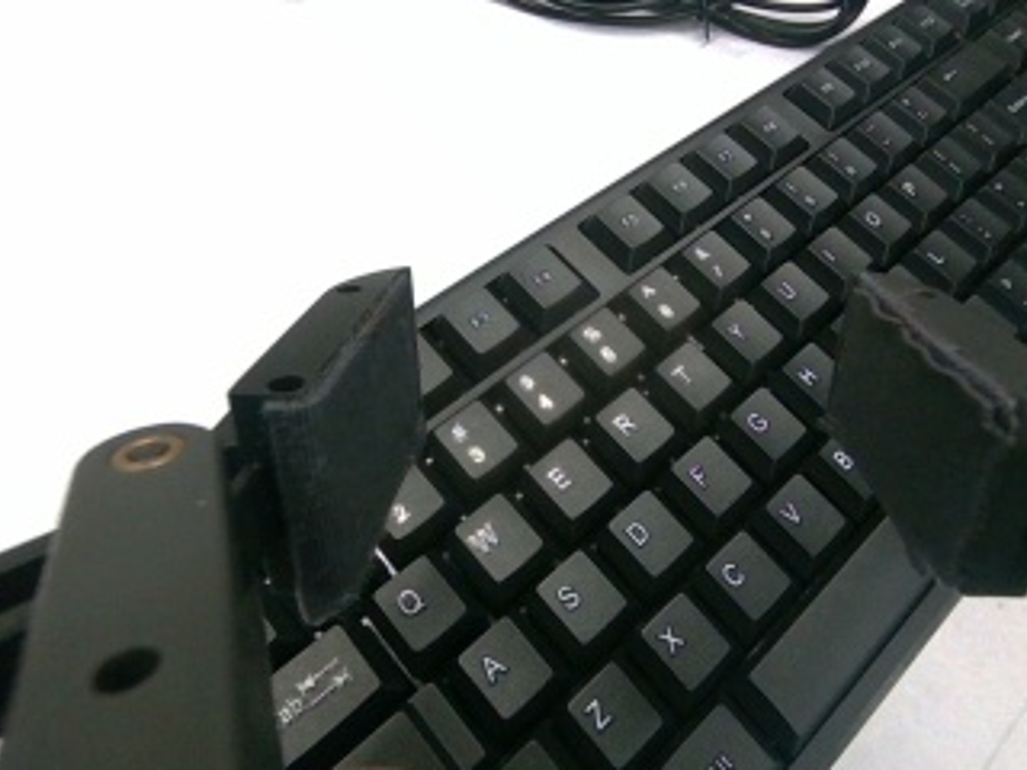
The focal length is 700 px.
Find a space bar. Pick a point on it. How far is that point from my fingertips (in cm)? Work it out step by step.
Where the fingertips would meet: pixel (612, 354), depth ≈ 10.8 cm
Space bar: pixel (791, 691), depth ≈ 13.1 cm
Ahead = object depth - fingertip depth = 13.1 - 10.8 = 2.3 cm
Right of the fingertips ≈ 3.5 cm
Down from the fingertips ≈ 6.3 cm
Distance = √(ahead² + right² + down²) = √(2.3² + 3.5² + 6.3²) = 7.6 cm
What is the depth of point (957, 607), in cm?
16.1
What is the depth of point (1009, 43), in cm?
23.1
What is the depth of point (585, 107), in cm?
22.5
